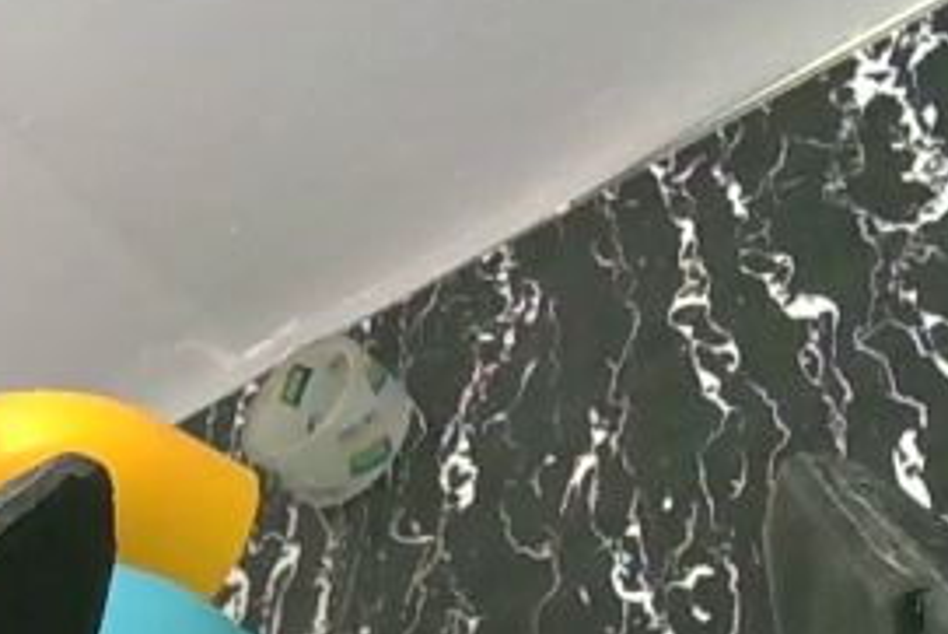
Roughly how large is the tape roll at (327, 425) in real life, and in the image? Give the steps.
Physical span ≈ 9.1 cm
Edges: (280, 484), (373, 361)
Apparent span = √((373 − 280)² + (484 − 361)²) = 154 px
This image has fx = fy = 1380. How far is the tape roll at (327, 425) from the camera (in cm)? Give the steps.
Depth = focal length × physical span / apparent span = 1380 × 9.1 / 154 = 81.5 cm
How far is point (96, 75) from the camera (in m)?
0.84
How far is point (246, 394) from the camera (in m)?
0.97
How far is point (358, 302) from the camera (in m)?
0.95
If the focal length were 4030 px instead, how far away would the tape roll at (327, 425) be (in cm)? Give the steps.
Depth = focal length × physical span / apparent span = 4030 × 9.1 / 154 = 238.1 cm
